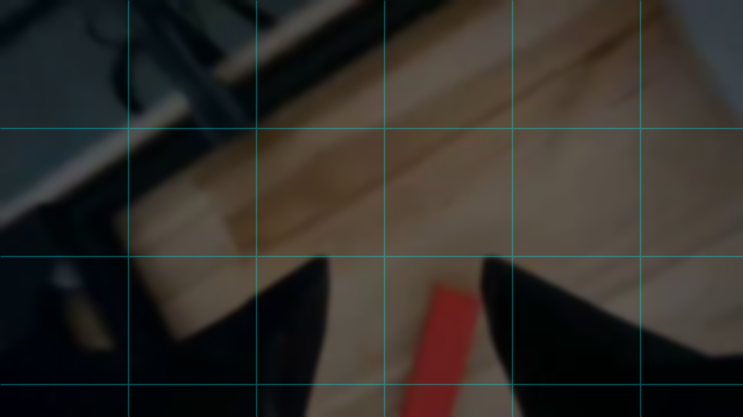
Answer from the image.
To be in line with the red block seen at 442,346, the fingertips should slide 0.026 metres right.
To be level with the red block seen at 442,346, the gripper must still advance 0.066 metres.
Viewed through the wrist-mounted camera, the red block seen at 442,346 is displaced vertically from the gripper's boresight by 0.079 metres down.
